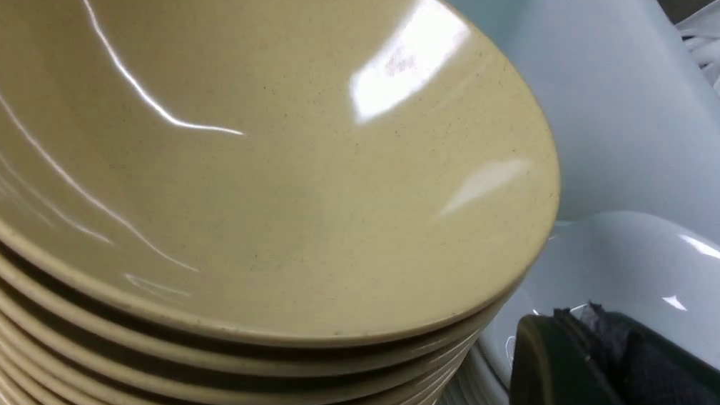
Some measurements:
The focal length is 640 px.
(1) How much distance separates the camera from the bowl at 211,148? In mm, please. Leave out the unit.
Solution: 296
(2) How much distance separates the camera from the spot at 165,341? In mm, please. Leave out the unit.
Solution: 154
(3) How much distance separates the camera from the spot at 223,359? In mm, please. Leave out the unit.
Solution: 154
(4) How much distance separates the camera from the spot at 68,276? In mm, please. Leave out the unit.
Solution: 143
